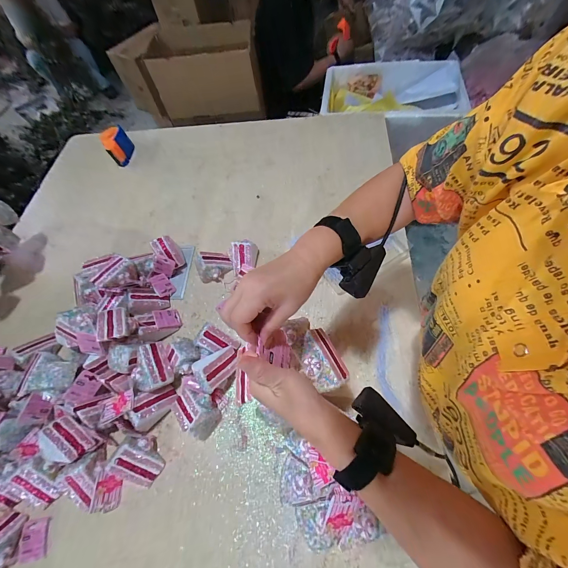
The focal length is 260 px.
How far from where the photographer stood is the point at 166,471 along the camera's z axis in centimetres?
49.2

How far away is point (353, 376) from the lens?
0.532m

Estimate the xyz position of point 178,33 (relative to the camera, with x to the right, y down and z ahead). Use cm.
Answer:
(-36.7, -87.2, 91.9)

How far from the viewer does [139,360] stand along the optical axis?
518mm

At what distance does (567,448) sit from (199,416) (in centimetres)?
47.1

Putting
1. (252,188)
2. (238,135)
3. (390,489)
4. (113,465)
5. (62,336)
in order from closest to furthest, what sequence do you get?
(390,489) → (113,465) → (62,336) → (252,188) → (238,135)

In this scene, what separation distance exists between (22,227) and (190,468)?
83.8cm

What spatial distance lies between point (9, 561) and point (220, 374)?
0.453 metres

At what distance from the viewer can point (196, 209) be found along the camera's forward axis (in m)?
0.785

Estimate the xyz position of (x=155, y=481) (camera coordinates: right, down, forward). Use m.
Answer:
(-0.237, 0.365, 0.487)

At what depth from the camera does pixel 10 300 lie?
2.312ft

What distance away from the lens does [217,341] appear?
1.831 ft

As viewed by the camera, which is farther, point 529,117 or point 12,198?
point 12,198

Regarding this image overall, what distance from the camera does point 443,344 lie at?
30.1cm

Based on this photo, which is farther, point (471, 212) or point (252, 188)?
point (252, 188)

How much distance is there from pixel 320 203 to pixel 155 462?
2.412ft

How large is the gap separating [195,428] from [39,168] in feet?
6.974

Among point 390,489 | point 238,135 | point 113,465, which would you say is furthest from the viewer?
point 238,135

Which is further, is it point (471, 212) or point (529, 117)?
point (471, 212)

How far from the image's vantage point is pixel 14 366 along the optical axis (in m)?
0.580

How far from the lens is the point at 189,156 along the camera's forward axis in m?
0.894

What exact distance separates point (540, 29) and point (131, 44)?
2.425 metres

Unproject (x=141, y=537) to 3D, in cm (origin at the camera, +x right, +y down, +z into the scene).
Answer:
(-24.6, 43.6, 45.3)
